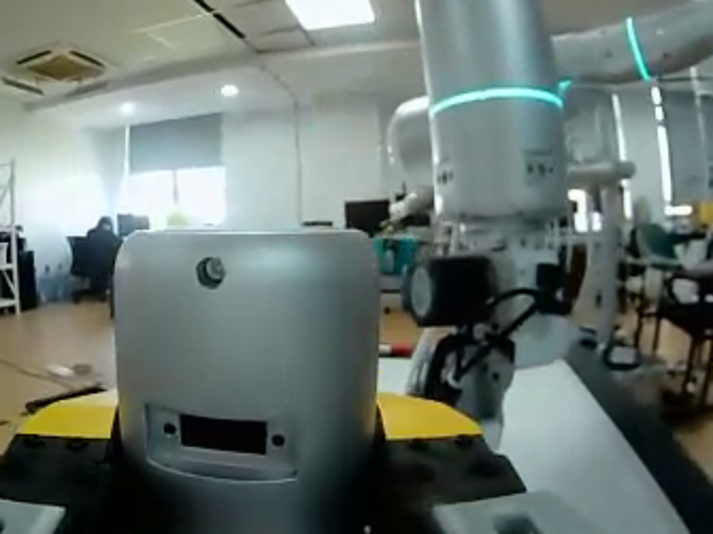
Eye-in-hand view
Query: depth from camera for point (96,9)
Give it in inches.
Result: Roughly 97 inches
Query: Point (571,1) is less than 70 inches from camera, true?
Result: Nope
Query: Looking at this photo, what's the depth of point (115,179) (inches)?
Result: Roughly 206 inches
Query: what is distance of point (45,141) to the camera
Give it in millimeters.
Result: Roughly 4352 millimeters
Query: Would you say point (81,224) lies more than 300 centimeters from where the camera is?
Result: Yep
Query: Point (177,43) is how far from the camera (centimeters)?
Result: Roughly 339 centimeters
